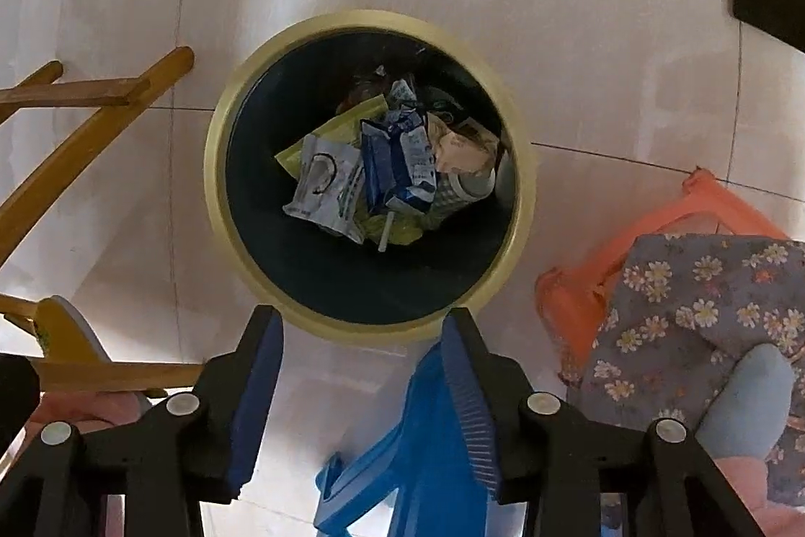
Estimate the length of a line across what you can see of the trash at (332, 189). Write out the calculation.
True size ≈ 8.1 cm
Endpoints: (322, 227), (345, 144)
Apparent size = sqrt((345 - 322)^2 + (227 - 144)^2) = 86 px
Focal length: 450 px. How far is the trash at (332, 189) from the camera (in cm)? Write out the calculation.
Distance = focal length * true size / apparent size = 450 * 8.1 / 86 = 42.4 cm
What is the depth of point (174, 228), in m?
0.668
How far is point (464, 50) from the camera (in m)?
0.259
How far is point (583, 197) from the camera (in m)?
0.501
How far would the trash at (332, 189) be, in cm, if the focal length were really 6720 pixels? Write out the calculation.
Distance = focal length * true size / apparent size = 6720 * 8.1 / 86 = 632.9 cm
